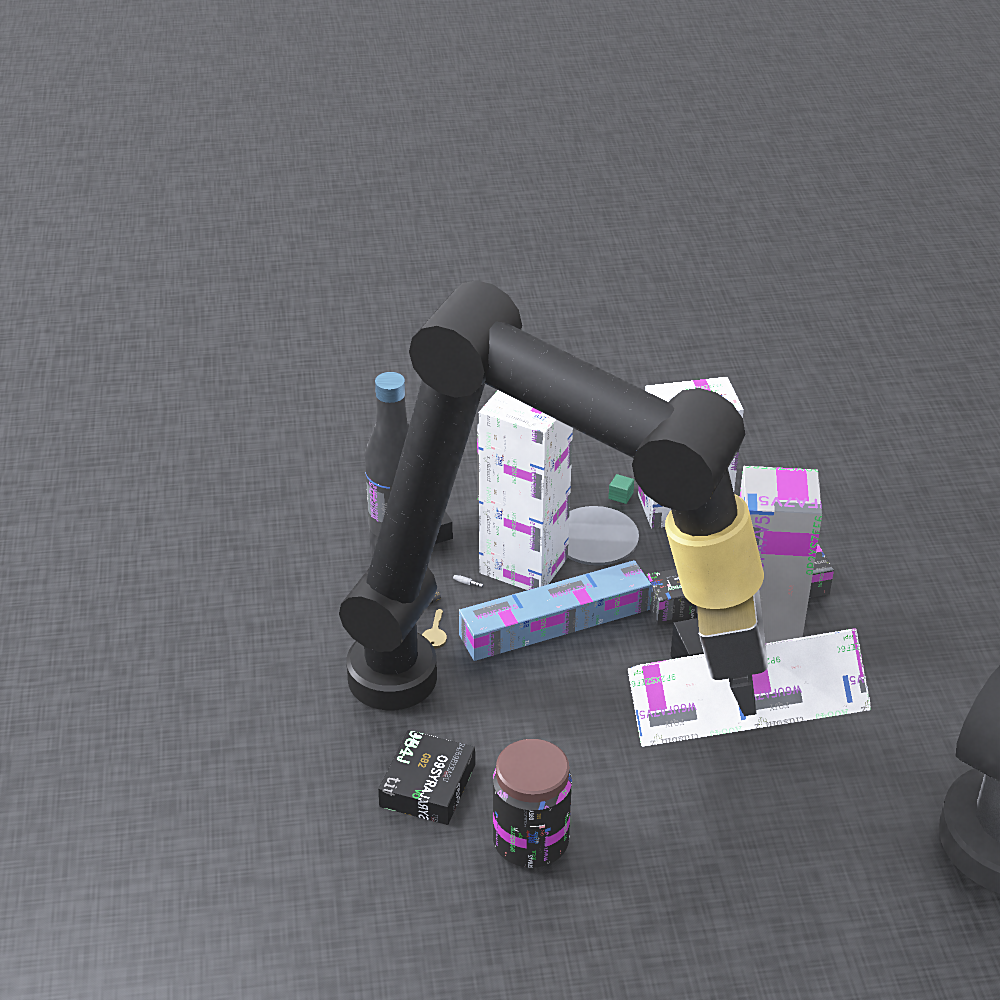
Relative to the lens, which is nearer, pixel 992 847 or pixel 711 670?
pixel 711 670

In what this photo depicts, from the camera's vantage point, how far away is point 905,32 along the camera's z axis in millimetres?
2933

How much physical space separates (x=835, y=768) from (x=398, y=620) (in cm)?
44.6

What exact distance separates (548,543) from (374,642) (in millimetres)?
248

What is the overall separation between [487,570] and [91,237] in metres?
0.888

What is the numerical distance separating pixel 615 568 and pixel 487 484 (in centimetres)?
16.6

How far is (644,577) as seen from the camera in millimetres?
1837

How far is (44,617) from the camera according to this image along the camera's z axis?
6.040 feet

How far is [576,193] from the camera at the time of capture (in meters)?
2.520

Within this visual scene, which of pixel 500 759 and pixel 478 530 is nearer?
pixel 500 759

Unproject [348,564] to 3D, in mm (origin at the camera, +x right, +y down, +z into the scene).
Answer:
(-166, 71, 1907)

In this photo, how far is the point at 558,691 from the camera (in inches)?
69.35

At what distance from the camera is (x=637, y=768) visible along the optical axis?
1.684 m

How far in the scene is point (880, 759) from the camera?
169.4cm

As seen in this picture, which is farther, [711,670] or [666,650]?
[666,650]

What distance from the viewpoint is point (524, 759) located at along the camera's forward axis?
1.552m

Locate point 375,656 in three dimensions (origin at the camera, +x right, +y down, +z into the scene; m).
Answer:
(-0.123, 0.154, 1.719)

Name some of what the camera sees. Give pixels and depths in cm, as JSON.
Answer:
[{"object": "box", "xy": [554, 610], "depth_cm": 179.8}]
